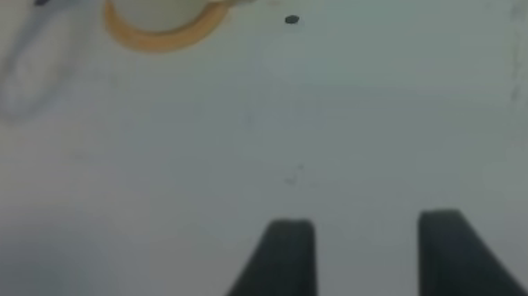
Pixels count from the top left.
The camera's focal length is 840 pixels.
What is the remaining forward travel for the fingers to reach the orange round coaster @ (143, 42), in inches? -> 13.4in.
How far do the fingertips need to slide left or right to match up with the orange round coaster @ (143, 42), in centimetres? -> 9.7cm to the left.
